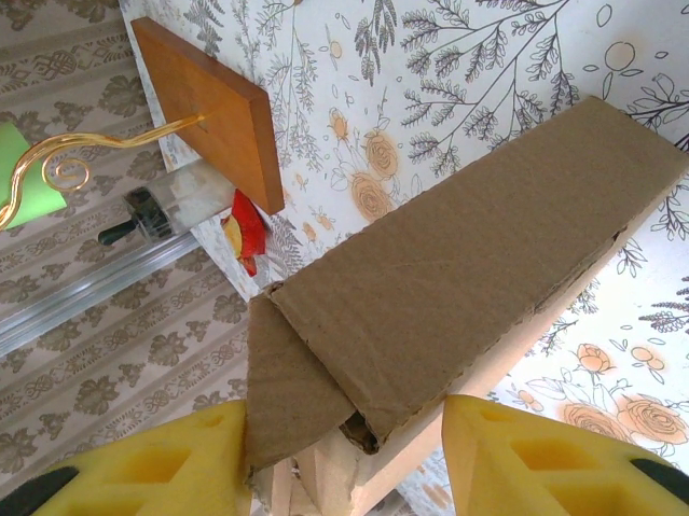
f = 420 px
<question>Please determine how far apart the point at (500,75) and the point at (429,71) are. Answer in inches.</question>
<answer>1.5 inches</answer>
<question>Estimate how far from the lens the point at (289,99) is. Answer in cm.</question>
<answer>30.2 centimeters</answer>
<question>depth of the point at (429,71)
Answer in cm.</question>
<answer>19.7 centimeters</answer>
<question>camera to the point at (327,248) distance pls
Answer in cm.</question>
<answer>38.6 centimeters</answer>
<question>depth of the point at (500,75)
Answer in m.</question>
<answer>0.171 meters</answer>
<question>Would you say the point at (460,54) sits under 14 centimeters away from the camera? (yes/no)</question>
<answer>no</answer>
